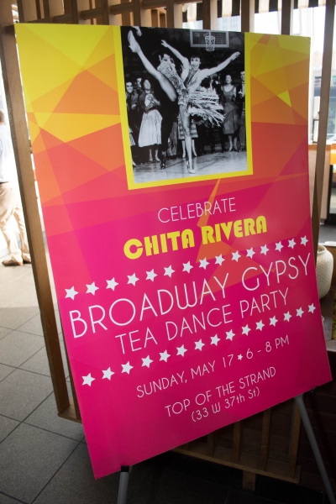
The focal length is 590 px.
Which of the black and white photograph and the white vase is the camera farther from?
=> The white vase.
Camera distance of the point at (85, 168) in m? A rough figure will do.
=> Its depth is about 1.3 m.
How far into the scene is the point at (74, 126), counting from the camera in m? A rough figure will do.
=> 1.3 m, roughly.
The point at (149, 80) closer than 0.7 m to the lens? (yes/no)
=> no
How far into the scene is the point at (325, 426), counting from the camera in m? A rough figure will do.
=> Depth: 1.8 m.
